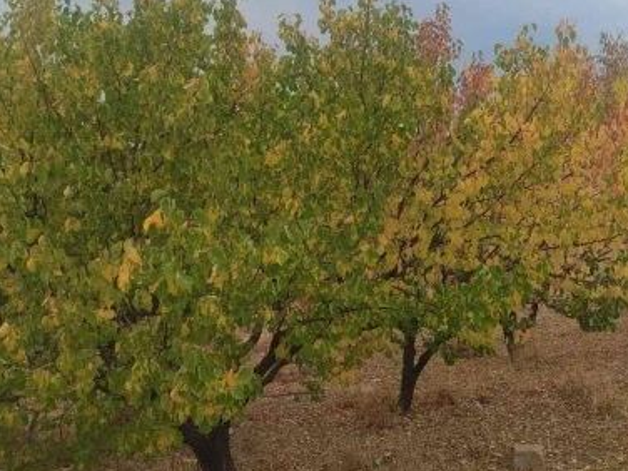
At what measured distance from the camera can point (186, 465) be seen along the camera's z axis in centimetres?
917

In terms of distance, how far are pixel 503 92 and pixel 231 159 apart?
2.93m

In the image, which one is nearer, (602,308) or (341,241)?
(341,241)

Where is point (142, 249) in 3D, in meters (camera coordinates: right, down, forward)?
(-0.92, 0.07, 4.19)

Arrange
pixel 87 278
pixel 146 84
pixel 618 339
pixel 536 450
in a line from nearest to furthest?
1. pixel 87 278
2. pixel 146 84
3. pixel 536 450
4. pixel 618 339

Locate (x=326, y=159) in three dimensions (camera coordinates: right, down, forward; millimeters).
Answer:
(117, -669, 6447)

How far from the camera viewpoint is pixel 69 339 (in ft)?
15.6

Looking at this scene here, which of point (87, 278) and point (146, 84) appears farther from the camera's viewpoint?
point (146, 84)

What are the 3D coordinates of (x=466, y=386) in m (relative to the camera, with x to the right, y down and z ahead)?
(2.48, 2.45, 11.74)

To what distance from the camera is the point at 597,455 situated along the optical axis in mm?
8540

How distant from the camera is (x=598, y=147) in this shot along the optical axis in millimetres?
8525

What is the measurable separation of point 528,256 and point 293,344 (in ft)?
7.68

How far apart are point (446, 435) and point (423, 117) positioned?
15.2 feet

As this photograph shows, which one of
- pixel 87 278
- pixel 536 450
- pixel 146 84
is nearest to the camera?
pixel 87 278

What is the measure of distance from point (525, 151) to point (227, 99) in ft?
8.86

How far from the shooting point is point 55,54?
6.09 metres

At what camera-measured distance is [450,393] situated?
1097 centimetres

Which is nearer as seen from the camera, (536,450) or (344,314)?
(344,314)

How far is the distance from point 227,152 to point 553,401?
6.97 metres

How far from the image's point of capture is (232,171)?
571 centimetres

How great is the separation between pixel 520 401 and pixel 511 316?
7.36 feet

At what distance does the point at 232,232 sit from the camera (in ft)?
16.0

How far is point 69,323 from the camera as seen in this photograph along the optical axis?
463 centimetres
